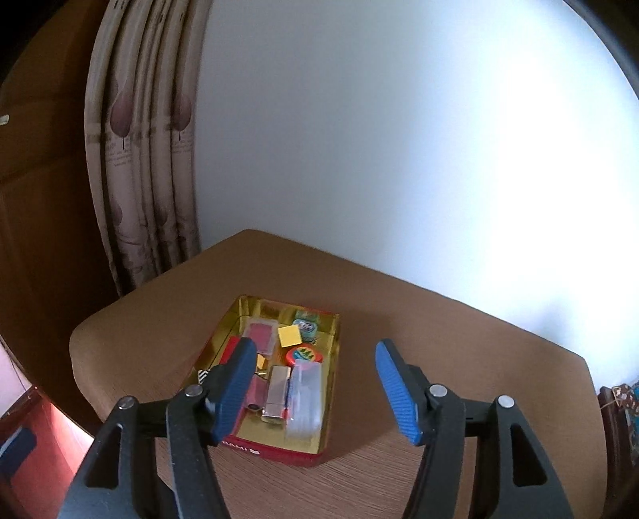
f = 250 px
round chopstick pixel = No round chopstick visible.
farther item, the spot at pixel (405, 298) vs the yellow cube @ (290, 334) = The spot at pixel (405, 298).
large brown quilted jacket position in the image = Not in frame.
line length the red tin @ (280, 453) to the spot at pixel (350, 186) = 55.6cm.
